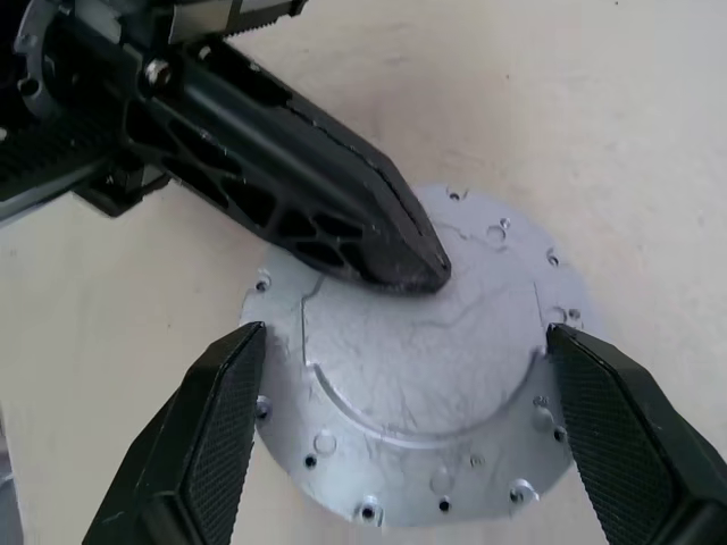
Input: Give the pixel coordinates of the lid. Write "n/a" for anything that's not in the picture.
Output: (x=432, y=375)
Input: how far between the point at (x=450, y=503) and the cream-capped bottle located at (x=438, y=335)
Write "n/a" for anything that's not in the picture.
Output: n/a
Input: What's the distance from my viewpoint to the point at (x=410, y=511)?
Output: About 9.1 cm.
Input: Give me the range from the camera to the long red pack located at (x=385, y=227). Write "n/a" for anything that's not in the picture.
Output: n/a
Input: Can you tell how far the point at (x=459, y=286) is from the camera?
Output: About 10.8 cm.
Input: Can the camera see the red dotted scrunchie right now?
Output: No.
